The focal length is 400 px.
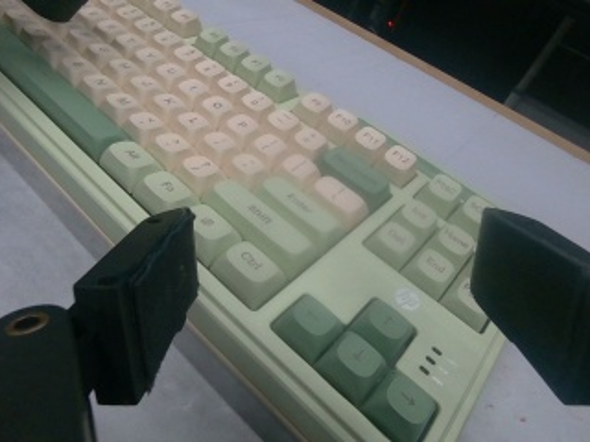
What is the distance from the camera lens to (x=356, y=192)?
18.5cm

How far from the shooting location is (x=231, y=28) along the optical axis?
362 mm

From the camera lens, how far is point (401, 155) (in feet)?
0.660

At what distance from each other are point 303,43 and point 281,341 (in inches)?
12.98

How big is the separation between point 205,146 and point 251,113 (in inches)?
1.49

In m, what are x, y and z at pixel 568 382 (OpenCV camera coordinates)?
(0.049, 0.029, 0.070)

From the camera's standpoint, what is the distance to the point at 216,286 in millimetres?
140

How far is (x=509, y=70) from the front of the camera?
1.403 meters

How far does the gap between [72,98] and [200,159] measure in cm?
6.7

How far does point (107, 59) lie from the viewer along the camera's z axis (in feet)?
0.697

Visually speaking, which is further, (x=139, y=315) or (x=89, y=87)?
(x=89, y=87)

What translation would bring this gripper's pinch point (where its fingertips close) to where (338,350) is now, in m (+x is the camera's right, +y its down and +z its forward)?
(0.002, 0.034, 0.013)

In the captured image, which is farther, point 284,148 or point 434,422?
point 284,148

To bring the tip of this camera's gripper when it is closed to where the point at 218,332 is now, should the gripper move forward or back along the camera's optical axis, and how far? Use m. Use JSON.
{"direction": "forward", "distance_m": 0.023}

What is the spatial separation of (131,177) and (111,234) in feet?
0.078

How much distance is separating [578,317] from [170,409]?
0.116 m

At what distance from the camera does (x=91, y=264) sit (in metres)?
0.157

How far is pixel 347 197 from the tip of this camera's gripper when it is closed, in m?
0.068

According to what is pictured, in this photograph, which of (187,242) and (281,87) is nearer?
(187,242)

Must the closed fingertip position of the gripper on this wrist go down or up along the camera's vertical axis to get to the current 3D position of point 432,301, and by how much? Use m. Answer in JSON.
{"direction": "down", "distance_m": 0.025}

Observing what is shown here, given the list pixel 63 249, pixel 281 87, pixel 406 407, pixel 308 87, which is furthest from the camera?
pixel 308 87

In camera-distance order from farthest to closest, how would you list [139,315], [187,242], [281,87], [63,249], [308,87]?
[308,87], [281,87], [63,249], [187,242], [139,315]

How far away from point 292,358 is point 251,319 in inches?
0.73

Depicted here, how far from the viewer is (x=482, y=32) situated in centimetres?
143.1

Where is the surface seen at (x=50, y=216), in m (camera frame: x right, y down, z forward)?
(-0.102, -0.002, 0.168)

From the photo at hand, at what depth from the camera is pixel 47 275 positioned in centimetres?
14.9

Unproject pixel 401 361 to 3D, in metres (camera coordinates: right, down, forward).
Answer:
(0.036, 0.048, 0.135)
